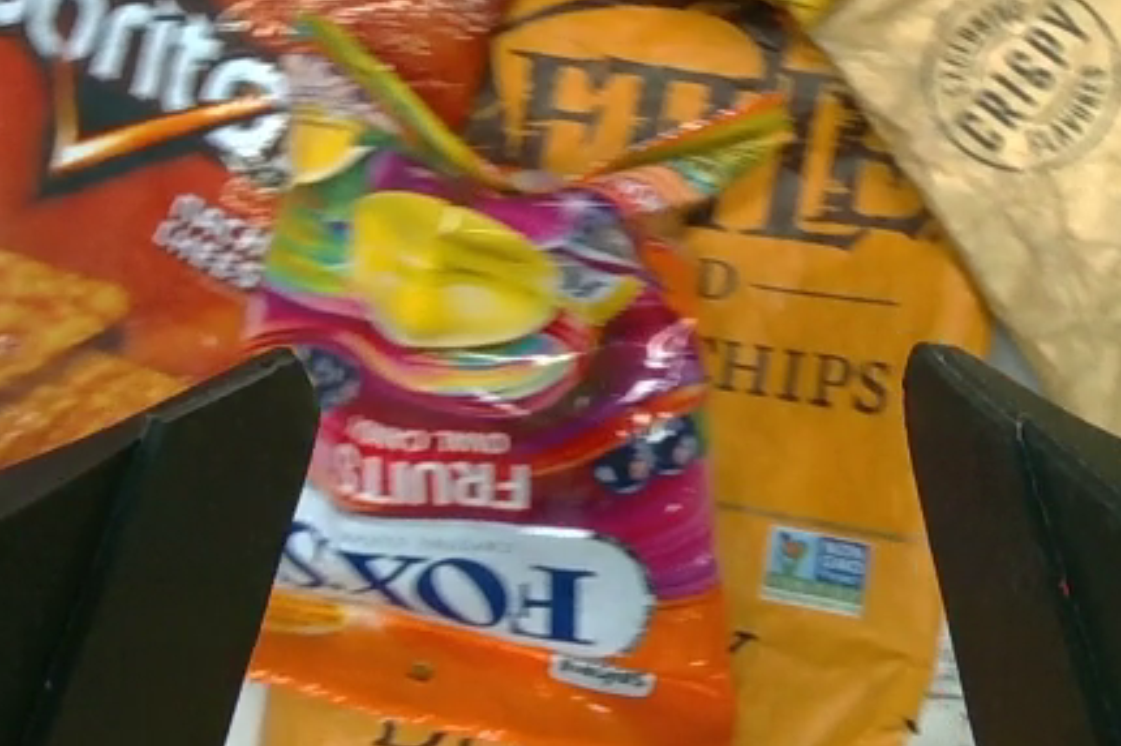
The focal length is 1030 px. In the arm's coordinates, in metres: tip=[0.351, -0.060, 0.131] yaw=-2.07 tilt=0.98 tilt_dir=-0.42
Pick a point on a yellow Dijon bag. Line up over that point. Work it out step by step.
Yellow Dijon bag: pixel (830, 269)
Spot straight below the gripper: (654, 364)
Gap right in the image ≈ 0.040 m
Gap up in the image ≈ 0.023 m
Image right, in the arm's axes = (cos(yaw), sin(yaw)) = (cos(-2.07), sin(-2.07)) = (-0.479, -0.878)
Image up, in the arm's axes = (-sin(yaw), cos(yaw)) = (0.878, -0.479)
Move = gap right × image right + gap up × image up = 0.040 × (-0.479, -0.878) + 0.023 × (0.878, -0.479) = (0.001, -0.046) m
Target = tip + move = (0.351, -0.060) + (0.001, -0.046) = (0.352, -0.106) m
Distance to move = √(0.001² + (-0.046)²) = 0.046 m
Lined up before the move (within 0.02 m)? 0.046 ≥ 0.02, so no
